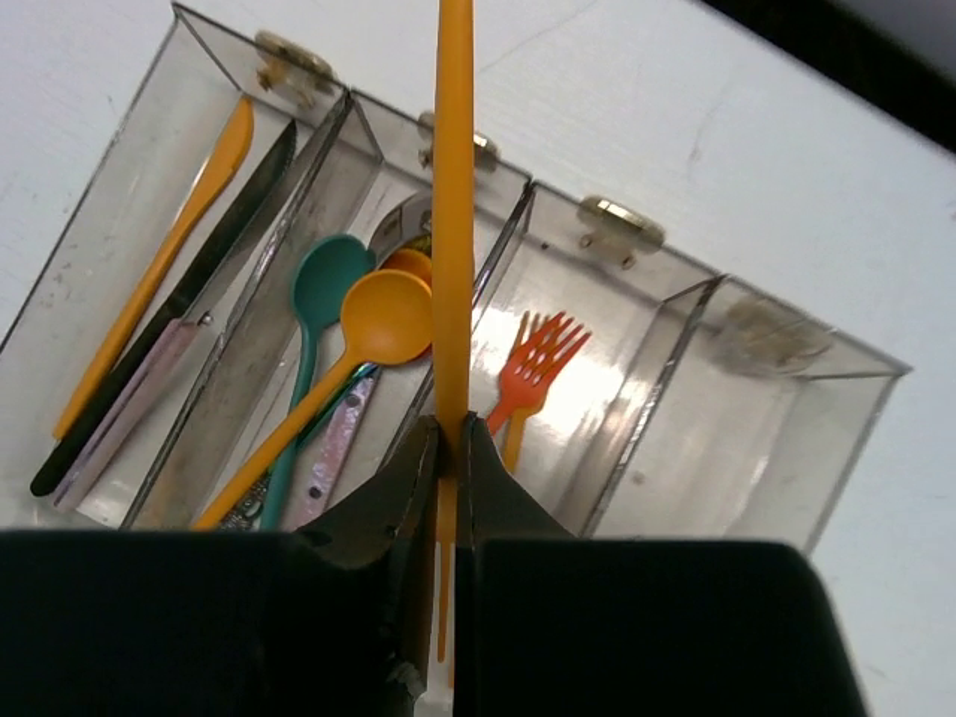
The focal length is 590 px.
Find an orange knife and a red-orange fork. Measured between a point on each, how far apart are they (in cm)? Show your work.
Orange knife: pixel (165, 254), depth ≈ 28.2 cm
Red-orange fork: pixel (522, 389), depth ≈ 27.1 cm
Offset in the image plane ≈ 18.4 cm
Depth offset = 28.2 − 27.1 = 1.1 cm
Total distance = √(offset in the image plane² + depth offset²) = √(18.4² + 1.1²) = 18.4 cm
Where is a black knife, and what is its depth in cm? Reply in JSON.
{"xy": [179, 299], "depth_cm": 27.9}
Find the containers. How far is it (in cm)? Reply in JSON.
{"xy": [777, 433], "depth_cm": 28.2}
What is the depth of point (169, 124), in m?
0.29
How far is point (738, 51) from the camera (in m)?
0.29
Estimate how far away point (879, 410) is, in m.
0.22
